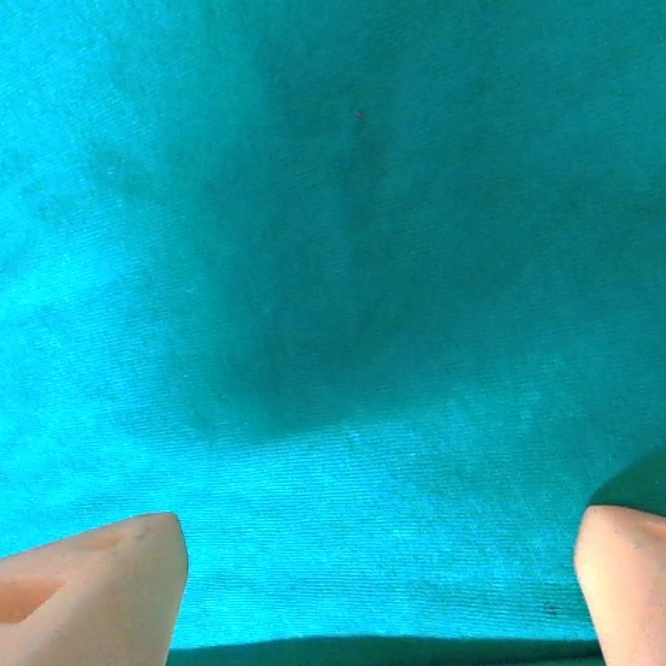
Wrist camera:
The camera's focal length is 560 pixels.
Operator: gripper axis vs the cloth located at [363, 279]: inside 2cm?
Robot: Nope
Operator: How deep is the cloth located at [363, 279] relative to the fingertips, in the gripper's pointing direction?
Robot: The cloth located at [363, 279]: 0.8in.
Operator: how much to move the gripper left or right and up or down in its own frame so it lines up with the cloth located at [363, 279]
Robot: It's 0.1in left and 1.5in up in the gripper's frame.
